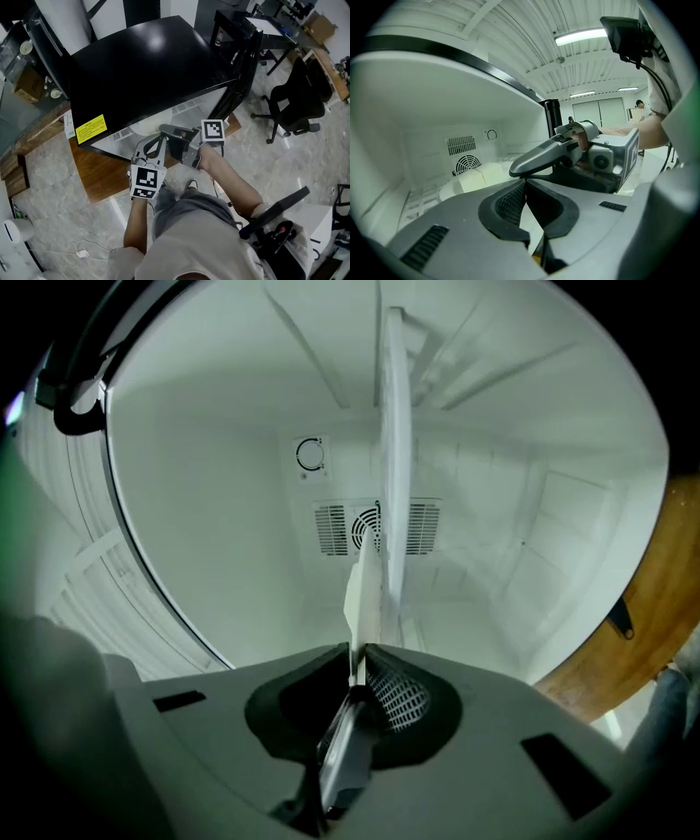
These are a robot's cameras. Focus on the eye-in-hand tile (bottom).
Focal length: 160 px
<question>The surface at (x=326, y=542) to the surface at (x=447, y=547), how far? Roughly is fine. Spell it out.</question>
<answer>twenty-two centimetres</answer>
<question>The surface at (x=244, y=539) to the surface at (x=308, y=626), how far? Roughly is fine. Spell it out.</question>
<answer>twenty-two centimetres</answer>
<question>The surface at (x=258, y=494) to the surface at (x=473, y=470), how far? Roughly is fine. Spell it out.</question>
<answer>thirty-two centimetres</answer>
<question>Does the surface at (x=244, y=539) appear deeper in the image than the surface at (x=447, y=547)? (Y/N)</question>
<answer>N</answer>
<question>How far into the scene is the surface at (x=308, y=626), counting from the camera? Roughly is fine. Spell it out.</question>
<answer>thirty-three centimetres</answer>
